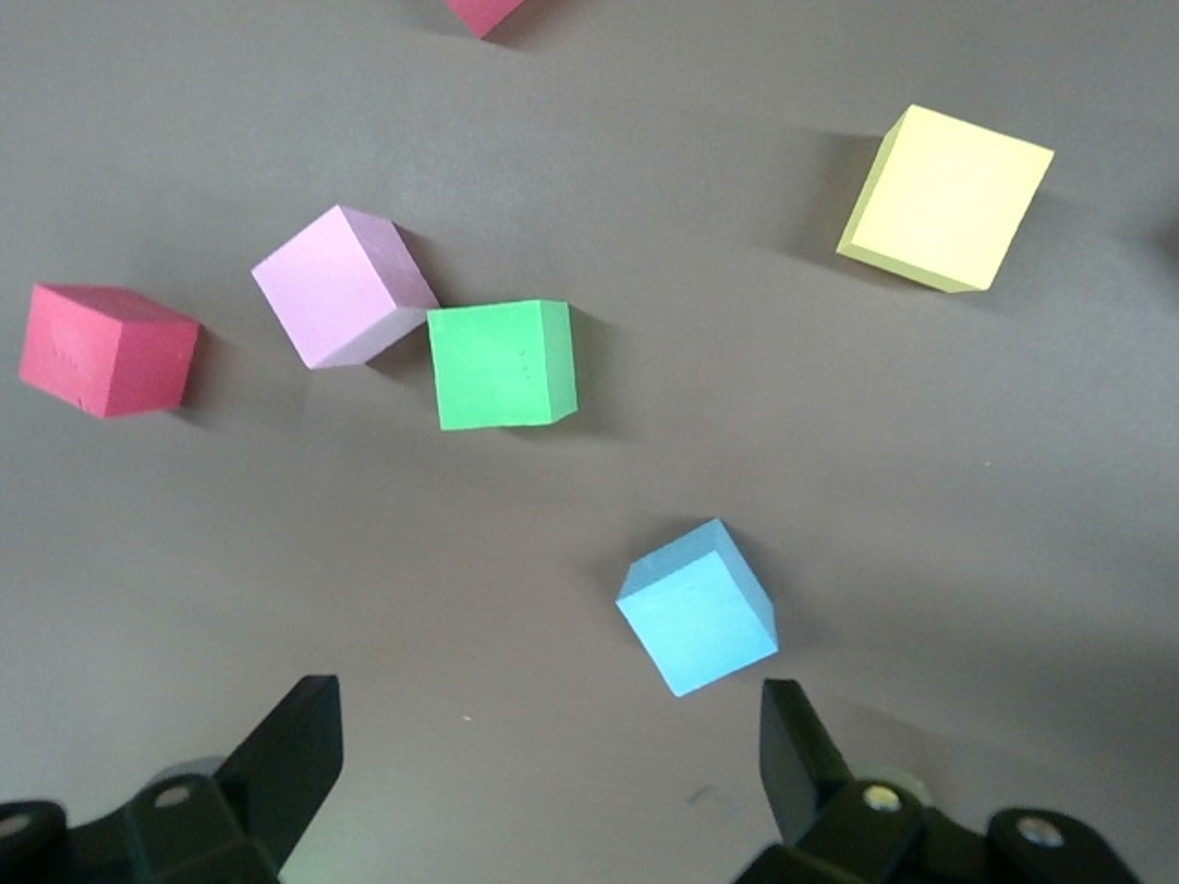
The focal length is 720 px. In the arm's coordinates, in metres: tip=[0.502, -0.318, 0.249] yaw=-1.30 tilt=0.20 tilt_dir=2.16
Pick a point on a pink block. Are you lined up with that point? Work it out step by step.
Pink block: at (107, 350)
Where the gripper would land: (662, 490)
Offset right in the picture ~ -0.311 m
Offset up in the picture ~ 0.085 m
Picture right, in the arm's axes = (cos(yaw), sin(yaw)) = (cos(-1.30), sin(-1.30)) = (0.267, -0.964)
Picture up, in the arm's axes = (-sin(yaw), cos(yaw)) = (0.964, 0.267)
Move = offset right * picture right + offset up * picture up = -0.311 * (0.267, -0.964) + 0.085 * (0.964, 0.267) = (-0.001, 0.322) m
New position = tip + move = (0.502, -0.318) + (-0.001, 0.322) = (0.501, 0.004) m
Length of the move = sqrt((-0.001)**2 + 0.322**2) = 0.322 m
Lined up (within 0.02 m)? 0.322 >= 0.02, so no
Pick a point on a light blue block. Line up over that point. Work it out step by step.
Light blue block: at (693, 603)
Where the gripper would land: (662, 490)
Offset right in the picture ~ 0.022 m
Offset up in the picture ~ -0.045 m
Picture right, in the arm's axes = (cos(yaw), sin(yaw)) = (cos(-1.30), sin(-1.30)) = (0.267, -0.964)
Picture up, in the arm's axes = (-sin(yaw), cos(yaw)) = (0.964, 0.267)
Move = offset right * picture right + offset up * picture up = 0.022 * (0.267, -0.964) + (-0.045) * (0.964, 0.267) = (-0.038, -0.033) m
New position = tip + move = (0.502, -0.318) + (-0.038, -0.033) = (0.464, -0.351) m
Length of the move = sqrt((-0.038)**2 + (-0.033)**2) = 0.050 m
Lined up before moving (within 0.02 m)? 0.050 >= 0.02, so no
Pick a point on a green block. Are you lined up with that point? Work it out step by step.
Green block: at (501, 354)
Where the gripper would land: (662, 490)
Offset right in the picture ~ -0.073 m
Offset up in the picture ~ 0.080 m
Picture right, in the arm's axes = (cos(yaw), sin(yaw)) = (cos(-1.30), sin(-1.30)) = (0.267, -0.964)
Picture up, in the arm's axes = (-sin(yaw), cos(yaw)) = (0.964, 0.267)
Move = offset right * picture right + offset up * picture up = -0.073 * (0.267, -0.964) + 0.080 * (0.964, 0.267) = (0.058, 0.092) m
New position = tip + move = (0.502, -0.318) + (0.058, 0.092) = (0.560, -0.226) m
Length of the move = sqrt(0.058**2 + 0.092**2) = 0.109 m
Lined up (within 0.02 m)? 0.109 >= 0.02, so no
